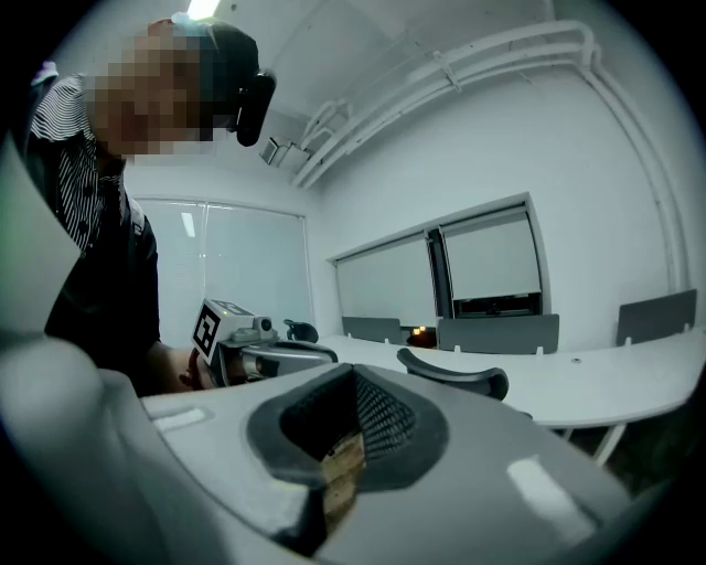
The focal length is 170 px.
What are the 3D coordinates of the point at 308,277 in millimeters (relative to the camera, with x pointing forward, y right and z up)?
(2001, -569, 27)

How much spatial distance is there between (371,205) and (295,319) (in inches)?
59.64

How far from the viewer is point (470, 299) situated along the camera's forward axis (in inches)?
47.23

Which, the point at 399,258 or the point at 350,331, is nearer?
the point at 399,258

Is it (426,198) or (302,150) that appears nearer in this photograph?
(426,198)

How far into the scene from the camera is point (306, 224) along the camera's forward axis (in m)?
2.053

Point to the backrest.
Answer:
[456, 376]

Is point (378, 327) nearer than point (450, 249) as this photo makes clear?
No

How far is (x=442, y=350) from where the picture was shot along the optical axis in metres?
1.131

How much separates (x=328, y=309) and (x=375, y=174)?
171.2cm

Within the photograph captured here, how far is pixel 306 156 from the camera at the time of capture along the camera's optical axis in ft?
5.736

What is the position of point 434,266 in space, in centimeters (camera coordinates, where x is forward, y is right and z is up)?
(138.6, 70.5, 11.7)

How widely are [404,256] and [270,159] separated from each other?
6.552 feet

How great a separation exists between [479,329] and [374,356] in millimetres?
804

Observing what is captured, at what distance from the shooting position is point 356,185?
5.864ft

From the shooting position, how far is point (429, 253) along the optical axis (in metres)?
1.392

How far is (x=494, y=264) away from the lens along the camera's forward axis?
1.050m

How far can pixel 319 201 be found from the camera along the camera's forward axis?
2213 mm
